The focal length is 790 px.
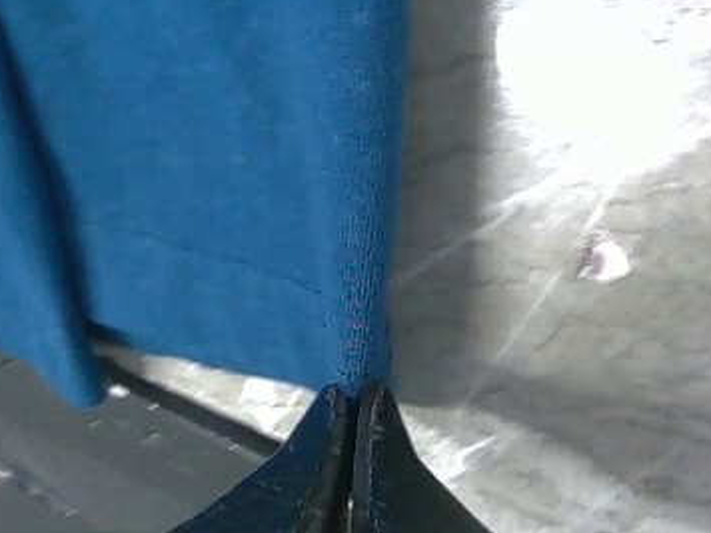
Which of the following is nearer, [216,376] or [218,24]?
[218,24]

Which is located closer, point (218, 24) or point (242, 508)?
point (242, 508)

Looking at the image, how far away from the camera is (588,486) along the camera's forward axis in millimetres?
150

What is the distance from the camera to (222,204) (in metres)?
0.165

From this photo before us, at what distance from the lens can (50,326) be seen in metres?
0.205

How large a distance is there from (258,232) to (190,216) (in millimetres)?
19

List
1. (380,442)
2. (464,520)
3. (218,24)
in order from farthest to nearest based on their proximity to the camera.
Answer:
1. (218,24)
2. (380,442)
3. (464,520)

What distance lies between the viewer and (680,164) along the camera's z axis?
0.383ft

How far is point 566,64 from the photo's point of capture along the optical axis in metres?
0.120

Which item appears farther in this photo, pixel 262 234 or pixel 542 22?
pixel 262 234

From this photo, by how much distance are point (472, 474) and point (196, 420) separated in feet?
0.270

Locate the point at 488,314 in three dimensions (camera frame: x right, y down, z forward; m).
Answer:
(0.025, 0.009, 0.146)

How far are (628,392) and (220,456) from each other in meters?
0.116

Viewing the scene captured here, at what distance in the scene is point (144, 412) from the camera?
0.222 m

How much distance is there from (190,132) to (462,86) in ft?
0.196

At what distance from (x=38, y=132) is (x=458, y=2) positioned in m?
0.108

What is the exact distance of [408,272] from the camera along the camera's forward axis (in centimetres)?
15.3

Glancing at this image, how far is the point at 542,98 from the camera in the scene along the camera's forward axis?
0.408 feet

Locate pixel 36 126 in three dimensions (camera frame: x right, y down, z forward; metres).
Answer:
(-0.073, -0.032, 0.185)

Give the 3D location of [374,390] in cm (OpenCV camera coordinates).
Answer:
(0.3, 2.2, 14.0)

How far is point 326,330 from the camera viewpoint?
0.151 metres

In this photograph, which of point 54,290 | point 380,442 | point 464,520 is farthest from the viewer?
point 54,290
